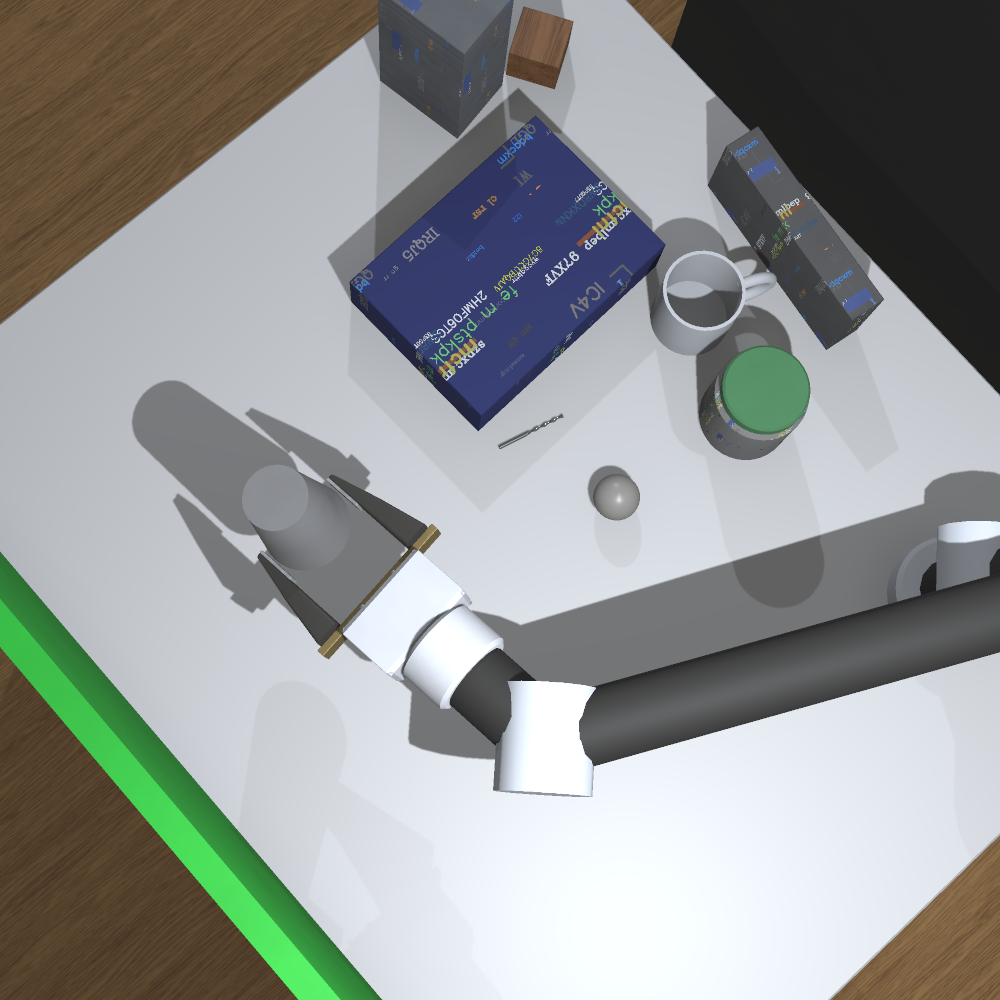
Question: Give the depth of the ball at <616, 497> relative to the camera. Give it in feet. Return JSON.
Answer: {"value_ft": 4.8}

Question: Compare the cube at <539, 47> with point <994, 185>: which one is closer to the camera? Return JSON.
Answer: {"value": "cube at <539, 47>"}

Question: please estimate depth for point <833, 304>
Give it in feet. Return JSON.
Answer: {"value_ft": 4.8}

